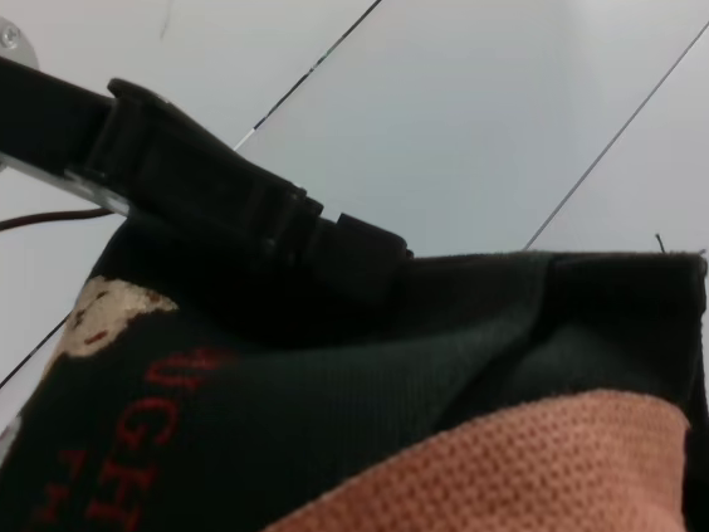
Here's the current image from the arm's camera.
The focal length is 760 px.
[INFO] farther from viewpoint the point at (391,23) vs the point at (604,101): The point at (391,23).
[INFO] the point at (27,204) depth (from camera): 776 mm.
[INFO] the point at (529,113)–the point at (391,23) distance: 240 mm.
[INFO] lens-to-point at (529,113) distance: 741 mm.
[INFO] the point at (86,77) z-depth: 762 mm.
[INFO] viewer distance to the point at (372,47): 881 mm.
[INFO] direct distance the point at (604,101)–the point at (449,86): 161 mm.
